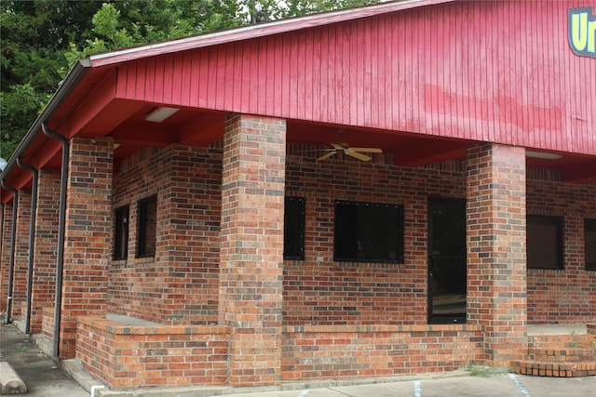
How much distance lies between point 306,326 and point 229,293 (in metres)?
1.07

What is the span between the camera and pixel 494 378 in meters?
9.28

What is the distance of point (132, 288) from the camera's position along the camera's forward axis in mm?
12695

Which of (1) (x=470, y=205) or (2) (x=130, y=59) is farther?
(1) (x=470, y=205)

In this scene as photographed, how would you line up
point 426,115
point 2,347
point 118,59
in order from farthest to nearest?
point 2,347 > point 426,115 > point 118,59

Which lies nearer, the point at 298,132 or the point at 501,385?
the point at 501,385

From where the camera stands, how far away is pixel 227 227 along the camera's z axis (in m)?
8.55

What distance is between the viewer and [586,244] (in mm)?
14734

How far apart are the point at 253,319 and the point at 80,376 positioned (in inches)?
94.0

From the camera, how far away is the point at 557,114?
10.8 m

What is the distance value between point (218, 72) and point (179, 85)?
51cm

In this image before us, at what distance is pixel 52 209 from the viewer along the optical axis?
13.3 meters

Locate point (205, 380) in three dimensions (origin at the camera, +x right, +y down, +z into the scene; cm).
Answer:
(-106, 208, 802)

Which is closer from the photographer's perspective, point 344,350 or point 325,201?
point 344,350

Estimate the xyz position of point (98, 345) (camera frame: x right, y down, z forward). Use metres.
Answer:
(-2.41, 1.78, 8.48)

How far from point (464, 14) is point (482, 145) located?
1.93 m

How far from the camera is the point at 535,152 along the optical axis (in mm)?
11773

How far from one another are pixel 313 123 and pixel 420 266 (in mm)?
4692

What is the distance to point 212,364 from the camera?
8.08 metres

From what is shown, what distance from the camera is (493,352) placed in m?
9.68

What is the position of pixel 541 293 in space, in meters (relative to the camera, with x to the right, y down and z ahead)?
(4.85, 1.89, 13.99)

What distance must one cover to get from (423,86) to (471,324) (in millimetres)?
3419

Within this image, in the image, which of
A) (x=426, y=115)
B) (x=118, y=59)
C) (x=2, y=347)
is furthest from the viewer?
(x=2, y=347)
